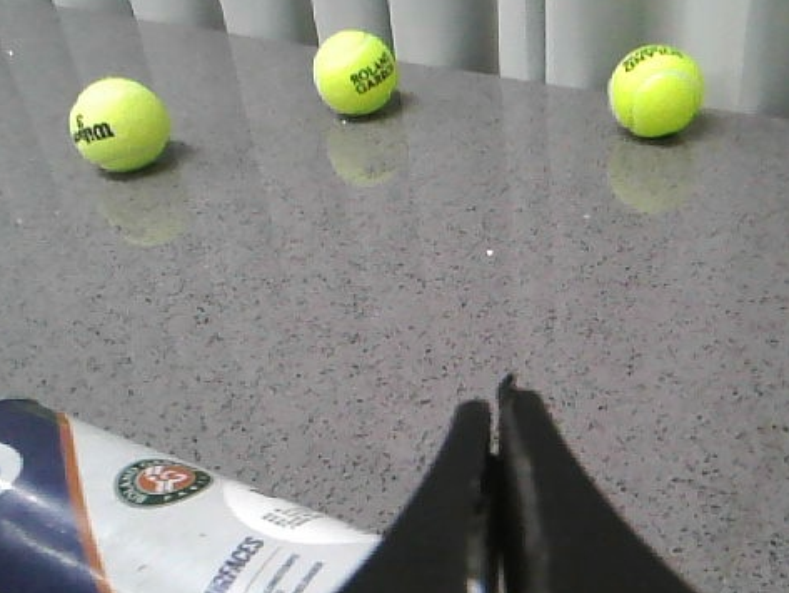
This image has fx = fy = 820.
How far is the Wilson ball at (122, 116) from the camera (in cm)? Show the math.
Real span ≈ 6.6 cm
Opposite edges: (98, 166), (139, 84)
Span in the image = sqrt((139 - 98)^2 + (166 - 84)^2) = 92 px
Depth = focal length * real span / span in the image = 820 * 6.6 / 92 = 58.8 cm
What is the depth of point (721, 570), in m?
0.310
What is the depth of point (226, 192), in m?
0.583
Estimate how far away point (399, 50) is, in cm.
81.4
